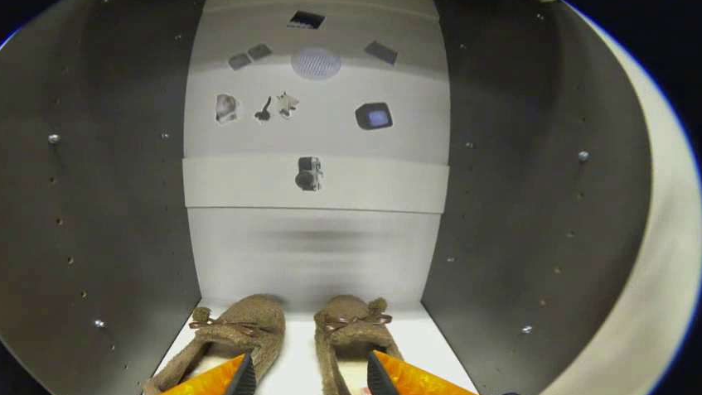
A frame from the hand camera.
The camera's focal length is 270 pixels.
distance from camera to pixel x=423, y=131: 327 mm
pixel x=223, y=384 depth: 82 mm
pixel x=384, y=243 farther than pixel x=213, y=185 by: 47 mm
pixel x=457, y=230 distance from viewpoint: 307 mm
